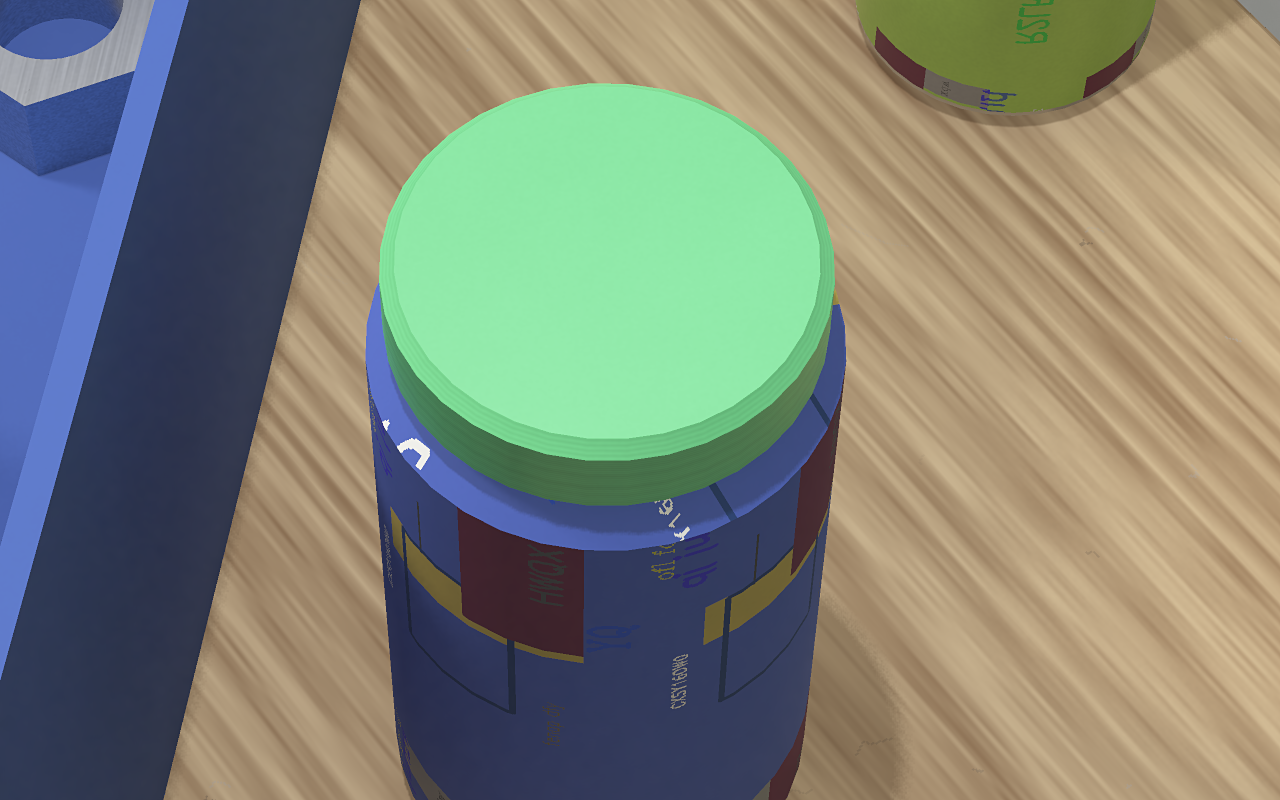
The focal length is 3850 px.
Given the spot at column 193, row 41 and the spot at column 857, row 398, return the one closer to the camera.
the spot at column 193, row 41
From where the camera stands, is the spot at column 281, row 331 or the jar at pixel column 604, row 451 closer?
the jar at pixel column 604, row 451
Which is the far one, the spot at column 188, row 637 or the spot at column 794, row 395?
the spot at column 188, row 637
